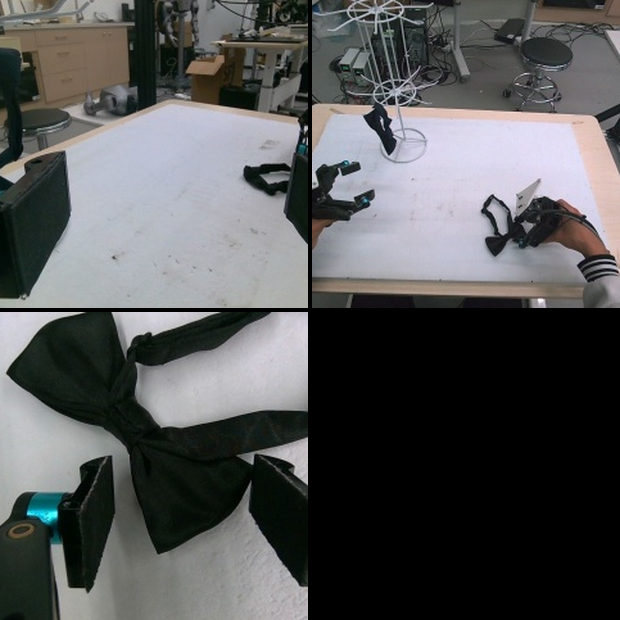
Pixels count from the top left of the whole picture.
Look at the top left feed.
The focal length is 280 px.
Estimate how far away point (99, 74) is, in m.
3.294
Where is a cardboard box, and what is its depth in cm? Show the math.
Location: (207, 78)
Opposite edges: (192, 79), (222, 79)
Apparent span = 222 − 192 = 30 px
Actual span ≈ 25.7 cm
Distance from the camera = focal length × actual span / apparent span = 280 × 25.7 / 30 = 239.9 cm
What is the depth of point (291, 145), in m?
0.485
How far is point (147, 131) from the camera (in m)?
0.560
